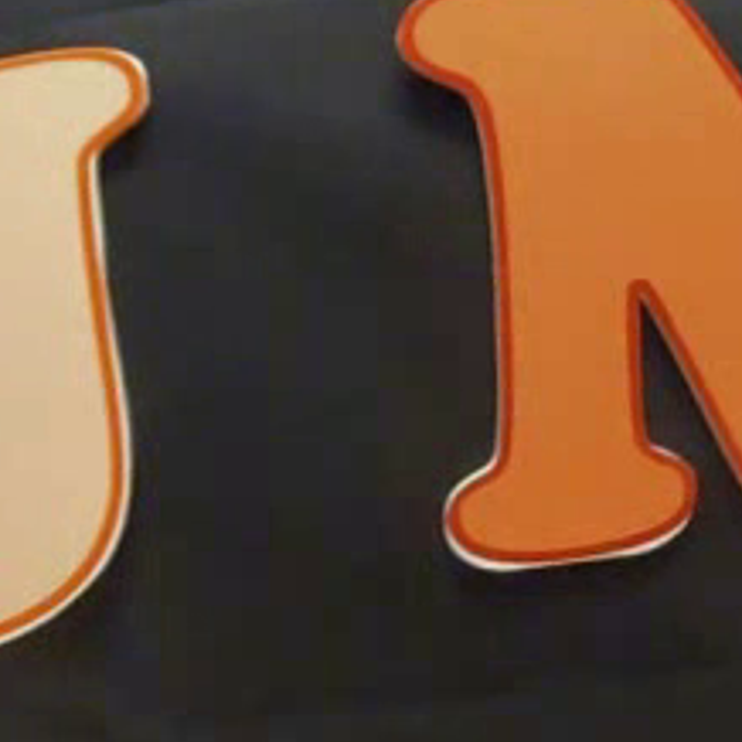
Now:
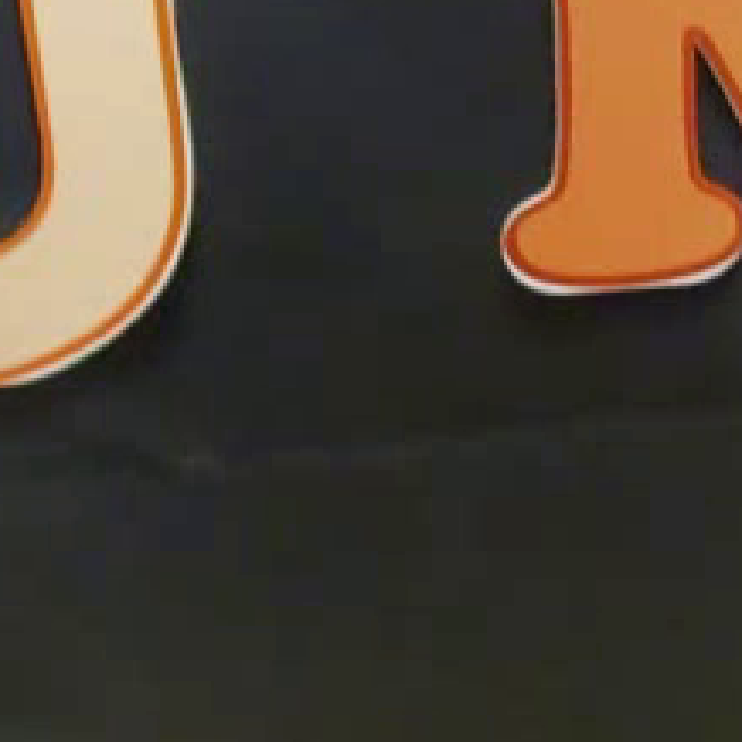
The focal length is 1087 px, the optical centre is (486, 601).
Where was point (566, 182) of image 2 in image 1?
[510, 454]
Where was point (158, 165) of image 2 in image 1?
[95, 439]
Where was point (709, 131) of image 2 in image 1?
[656, 391]
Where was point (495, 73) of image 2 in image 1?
[435, 323]
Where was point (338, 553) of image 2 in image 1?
out of view
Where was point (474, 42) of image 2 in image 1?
[412, 299]
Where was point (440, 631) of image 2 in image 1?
out of view
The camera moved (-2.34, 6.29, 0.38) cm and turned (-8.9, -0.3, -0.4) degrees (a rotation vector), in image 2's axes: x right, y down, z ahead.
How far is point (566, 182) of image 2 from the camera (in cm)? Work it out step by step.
Match in image 1: (510, 454)
Lens distortion: too large to triangulate
Depth by eye ≈ 46.0 cm
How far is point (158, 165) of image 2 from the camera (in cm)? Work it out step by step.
Match in image 1: (95, 439)
Lens distortion: too large to triangulate
Depth by eye ≈ 42.4 cm
